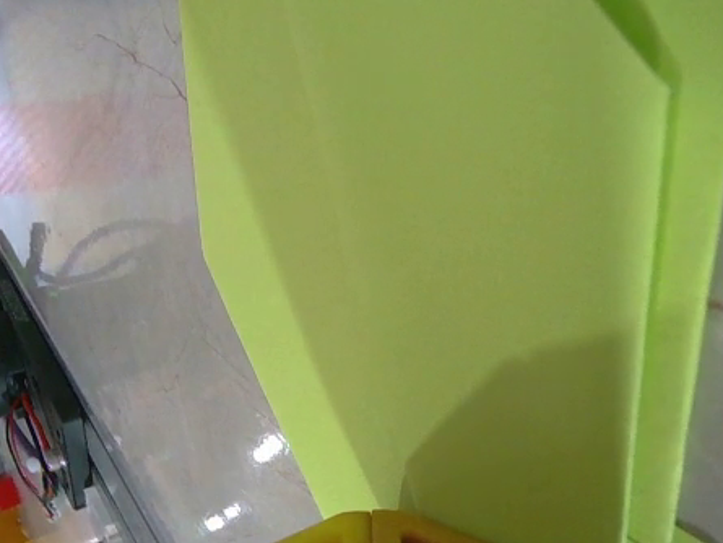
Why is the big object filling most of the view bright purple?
It isn't purple; it's yellow-green.
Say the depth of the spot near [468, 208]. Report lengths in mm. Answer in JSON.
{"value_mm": 66}
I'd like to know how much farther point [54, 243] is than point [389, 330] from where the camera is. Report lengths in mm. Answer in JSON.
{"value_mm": 162}
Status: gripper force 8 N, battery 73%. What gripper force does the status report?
8 N
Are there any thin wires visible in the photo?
Yes, at the lower left.
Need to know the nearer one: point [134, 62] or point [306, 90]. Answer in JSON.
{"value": "point [306, 90]"}
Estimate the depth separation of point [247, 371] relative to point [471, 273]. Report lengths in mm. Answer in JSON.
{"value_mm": 58}
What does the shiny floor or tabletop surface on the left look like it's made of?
It looks like polished stone or tile with thin reddish veins.
